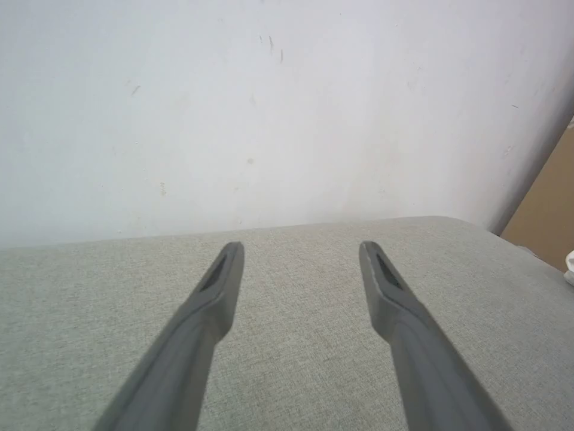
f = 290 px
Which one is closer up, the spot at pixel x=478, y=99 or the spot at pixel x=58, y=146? the spot at pixel x=58, y=146
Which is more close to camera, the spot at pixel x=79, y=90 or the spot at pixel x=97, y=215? the spot at pixel x=79, y=90
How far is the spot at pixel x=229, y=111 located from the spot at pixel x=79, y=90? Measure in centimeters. 18.5 centimeters
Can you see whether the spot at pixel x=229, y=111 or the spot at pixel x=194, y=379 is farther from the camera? the spot at pixel x=229, y=111
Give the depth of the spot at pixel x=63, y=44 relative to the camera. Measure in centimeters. 34.7 centimeters
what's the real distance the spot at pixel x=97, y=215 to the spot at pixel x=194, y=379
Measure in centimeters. 45.1 centimeters
